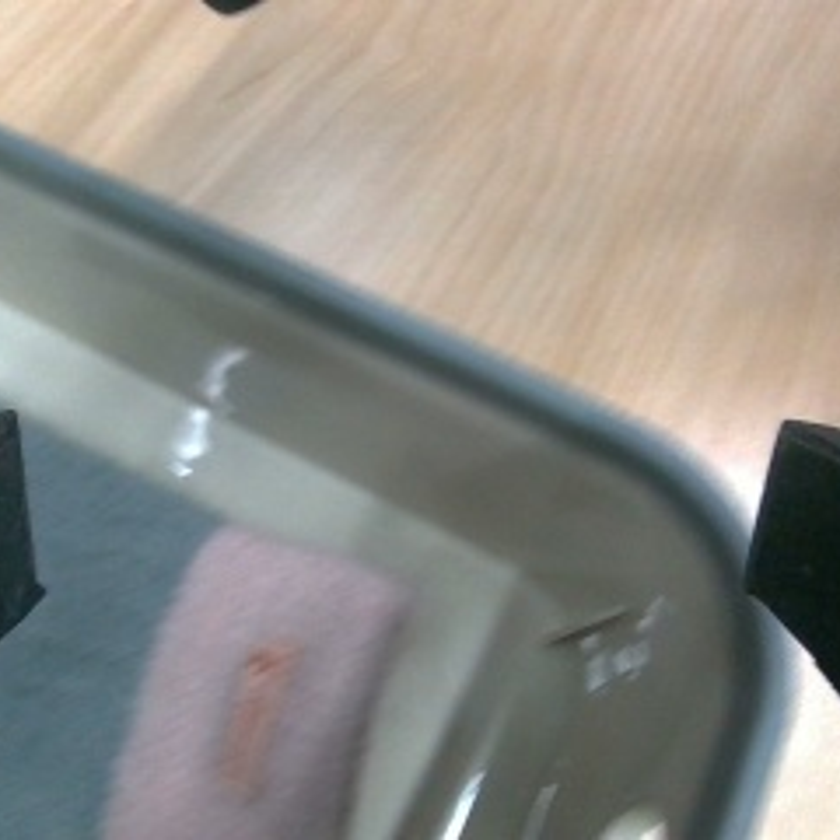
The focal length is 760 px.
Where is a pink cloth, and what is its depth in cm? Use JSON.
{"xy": [243, 747], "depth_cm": 19.4}
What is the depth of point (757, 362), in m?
0.231
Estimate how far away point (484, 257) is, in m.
0.248
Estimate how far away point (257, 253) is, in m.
0.148
